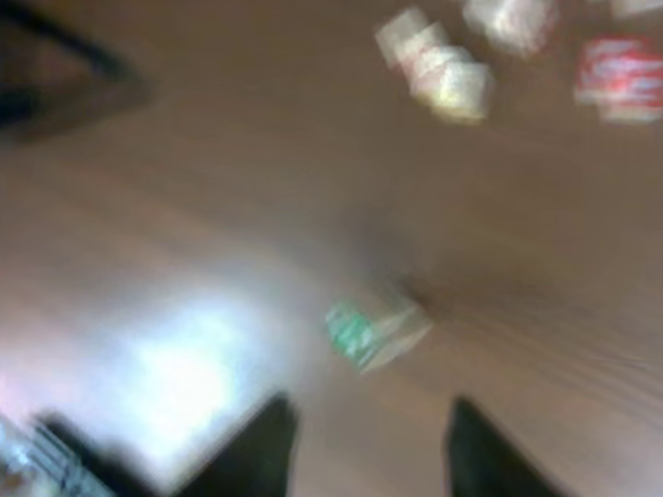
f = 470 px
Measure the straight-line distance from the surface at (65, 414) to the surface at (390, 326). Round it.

49 cm

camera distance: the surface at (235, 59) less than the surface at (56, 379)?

Yes

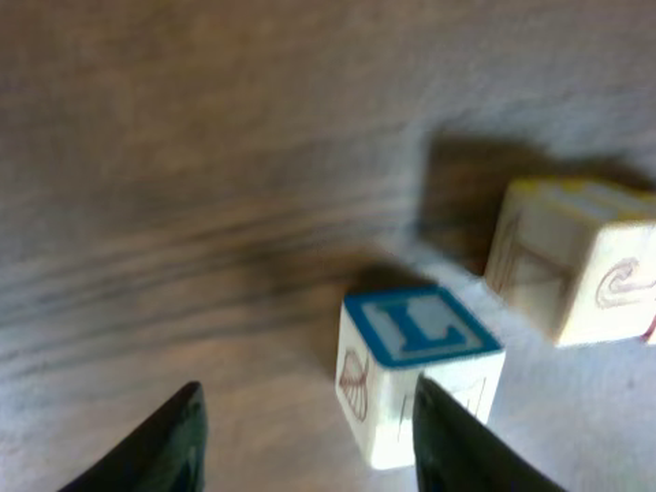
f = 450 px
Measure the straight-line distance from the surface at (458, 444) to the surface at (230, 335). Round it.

7 cm

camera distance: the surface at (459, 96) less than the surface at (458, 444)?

No

